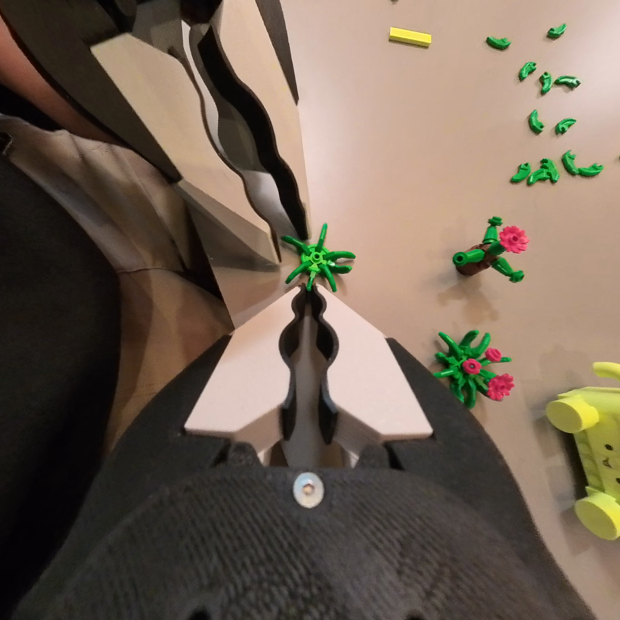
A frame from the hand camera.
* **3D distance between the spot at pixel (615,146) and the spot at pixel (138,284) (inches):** 14.6
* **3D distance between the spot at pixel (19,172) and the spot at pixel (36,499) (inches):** 6.2
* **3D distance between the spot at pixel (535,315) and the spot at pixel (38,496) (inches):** 10.7
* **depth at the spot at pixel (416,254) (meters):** 0.168
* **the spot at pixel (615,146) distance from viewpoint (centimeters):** 19.7
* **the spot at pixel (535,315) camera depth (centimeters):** 16.6
